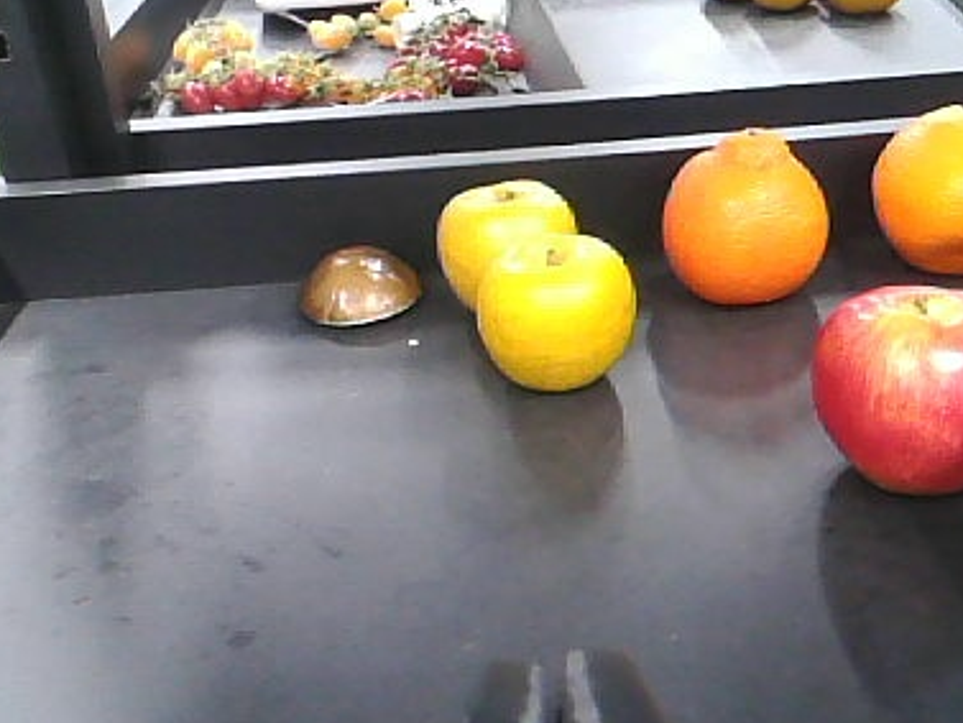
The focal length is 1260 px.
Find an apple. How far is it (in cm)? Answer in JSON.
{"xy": [925, 374], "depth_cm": 52.0}
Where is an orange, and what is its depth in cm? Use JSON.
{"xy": [959, 195], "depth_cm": 70.1}
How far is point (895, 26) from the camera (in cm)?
119.7
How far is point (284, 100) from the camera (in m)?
1.081
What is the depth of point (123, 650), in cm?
49.9
